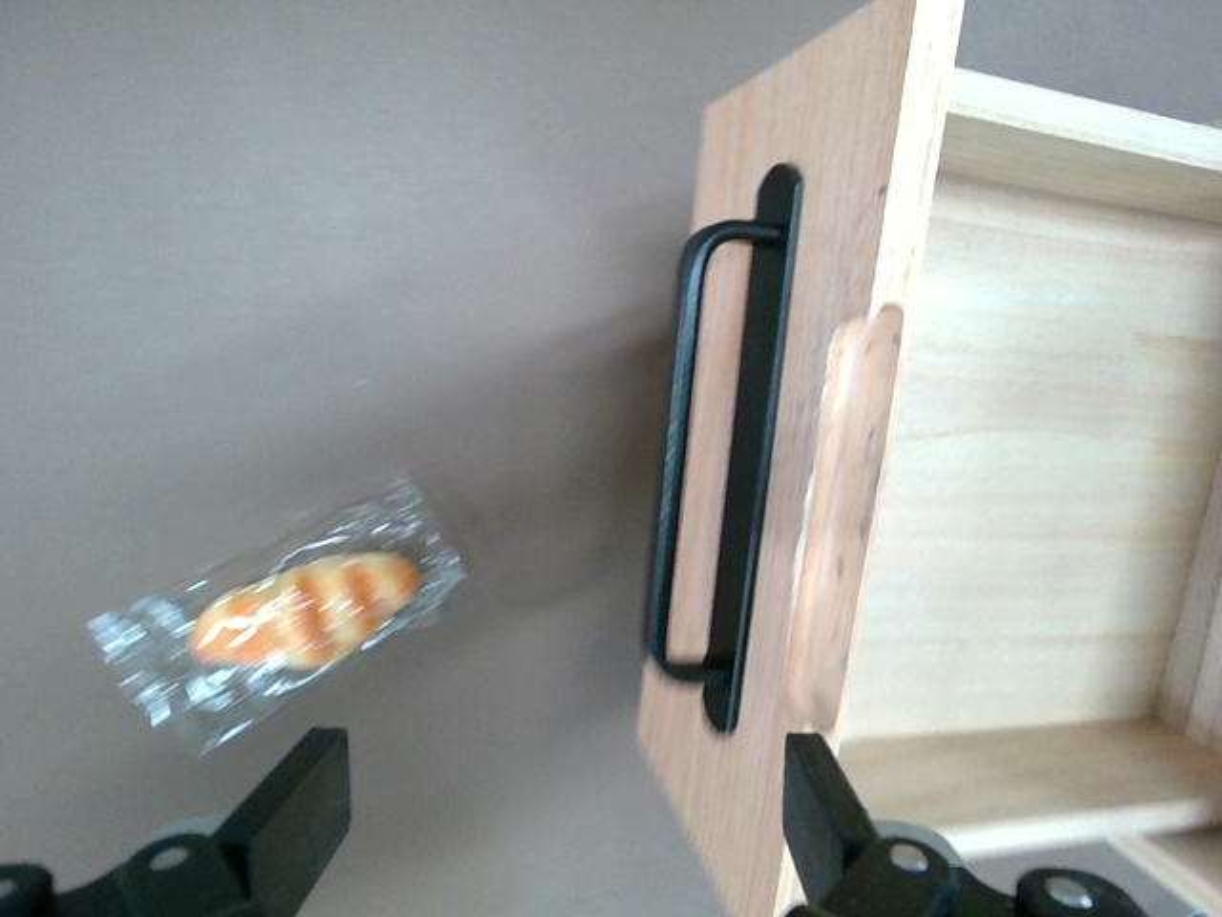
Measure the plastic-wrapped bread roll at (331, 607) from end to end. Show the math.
True span ≈ 13.4 cm
Edge pixels: (197, 657), (419, 576)
Span in the image = √((419 - 197)² + (657 - 576)²) = 236 px
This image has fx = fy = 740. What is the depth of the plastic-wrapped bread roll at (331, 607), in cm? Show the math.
Depth = focal length · true span / span in the image = 740 · 13.4 / 236 = 42.0 cm
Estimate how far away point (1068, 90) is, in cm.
54.5
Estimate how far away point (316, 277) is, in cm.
42.7
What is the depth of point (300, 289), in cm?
42.6
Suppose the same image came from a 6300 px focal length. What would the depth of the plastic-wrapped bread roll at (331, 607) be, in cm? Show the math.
Depth = focal length · true span / span in the image = 6300 · 13.4 / 236 = 357.7 cm
